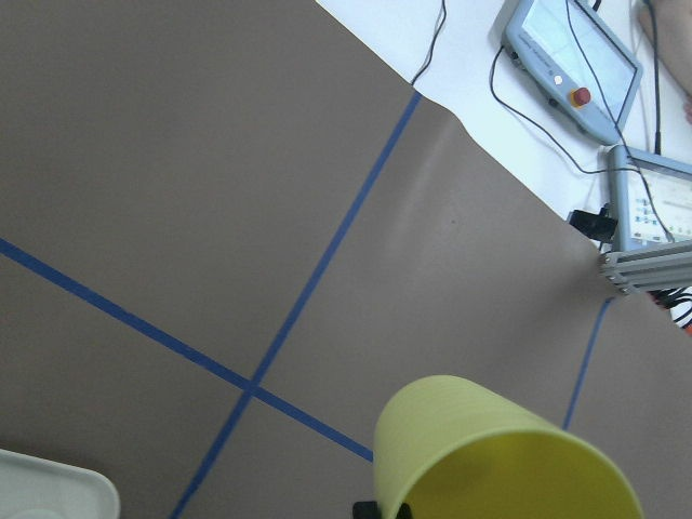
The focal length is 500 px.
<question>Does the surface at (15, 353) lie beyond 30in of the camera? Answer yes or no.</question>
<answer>no</answer>
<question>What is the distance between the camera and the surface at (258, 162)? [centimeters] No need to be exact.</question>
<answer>Around 51cm.</answer>
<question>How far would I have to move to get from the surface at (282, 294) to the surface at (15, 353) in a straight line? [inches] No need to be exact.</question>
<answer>They're about 9in apart.</answer>
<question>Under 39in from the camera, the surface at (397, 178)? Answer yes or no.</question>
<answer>yes</answer>
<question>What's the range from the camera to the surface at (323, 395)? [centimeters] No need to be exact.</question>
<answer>I'd estimate 50cm.</answer>
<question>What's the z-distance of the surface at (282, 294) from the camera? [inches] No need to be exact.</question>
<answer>Approximately 20in.</answer>
